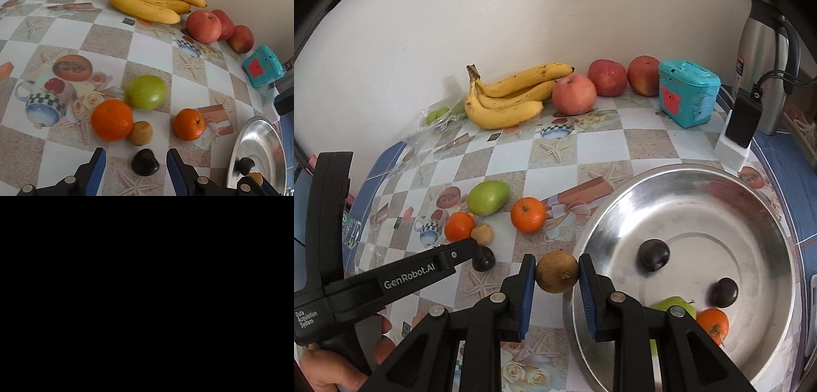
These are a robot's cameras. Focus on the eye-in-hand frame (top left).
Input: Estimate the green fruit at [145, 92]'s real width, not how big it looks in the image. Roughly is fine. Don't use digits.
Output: five centimetres
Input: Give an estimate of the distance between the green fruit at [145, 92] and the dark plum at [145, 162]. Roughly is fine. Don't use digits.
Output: seven centimetres
